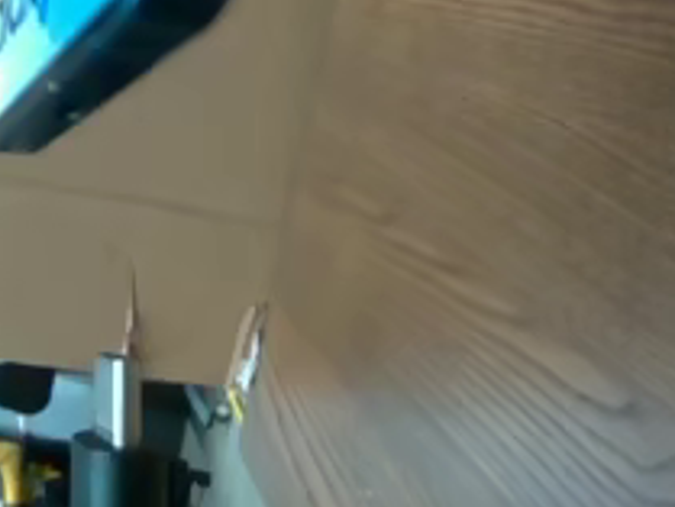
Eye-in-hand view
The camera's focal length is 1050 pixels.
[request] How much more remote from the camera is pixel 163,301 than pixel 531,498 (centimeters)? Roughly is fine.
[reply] around 30 cm
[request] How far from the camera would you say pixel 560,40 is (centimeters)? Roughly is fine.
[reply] around 51 cm
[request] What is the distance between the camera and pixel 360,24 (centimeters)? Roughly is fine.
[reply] around 74 cm
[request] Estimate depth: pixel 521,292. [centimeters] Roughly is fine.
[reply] around 51 cm
